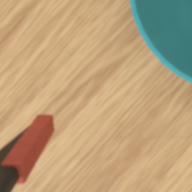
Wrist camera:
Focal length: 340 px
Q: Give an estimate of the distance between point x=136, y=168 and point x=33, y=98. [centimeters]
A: 9.5 cm
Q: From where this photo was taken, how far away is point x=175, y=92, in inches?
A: 9.9 in
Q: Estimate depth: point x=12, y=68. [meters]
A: 0.270 m
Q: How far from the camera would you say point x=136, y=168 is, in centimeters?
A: 25.8 cm
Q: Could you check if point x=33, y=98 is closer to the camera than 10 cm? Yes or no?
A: no
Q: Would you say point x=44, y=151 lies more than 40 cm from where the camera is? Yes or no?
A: no
